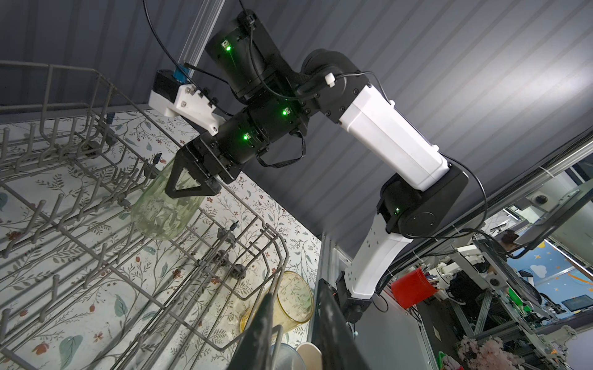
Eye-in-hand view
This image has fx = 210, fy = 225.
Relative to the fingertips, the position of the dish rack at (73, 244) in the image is higher.
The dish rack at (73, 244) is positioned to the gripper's left.
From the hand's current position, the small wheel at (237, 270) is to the left.
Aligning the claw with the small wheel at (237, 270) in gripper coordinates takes 12.3 centimeters to the left and 26.2 centimeters down.
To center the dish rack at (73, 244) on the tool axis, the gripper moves 34.7 centimeters to the left and 13.5 centimeters down.
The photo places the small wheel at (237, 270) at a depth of 43.9 centimeters.
